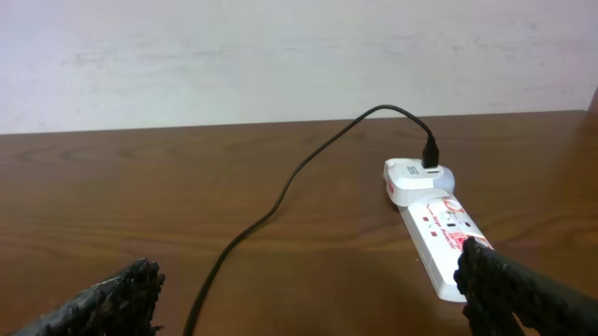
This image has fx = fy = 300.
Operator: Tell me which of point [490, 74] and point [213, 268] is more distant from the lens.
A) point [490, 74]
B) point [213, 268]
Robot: A
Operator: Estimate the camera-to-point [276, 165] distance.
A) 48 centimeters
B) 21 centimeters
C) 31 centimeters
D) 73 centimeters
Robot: A
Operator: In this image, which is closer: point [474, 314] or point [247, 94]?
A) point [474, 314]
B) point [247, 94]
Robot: A
